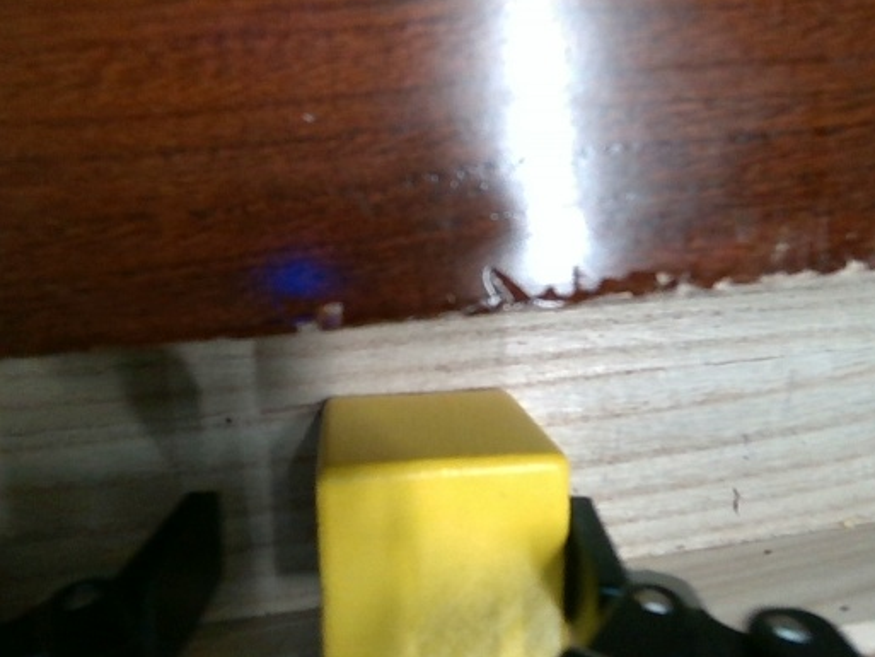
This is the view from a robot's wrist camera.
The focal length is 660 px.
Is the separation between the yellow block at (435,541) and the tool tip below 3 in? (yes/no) Yes
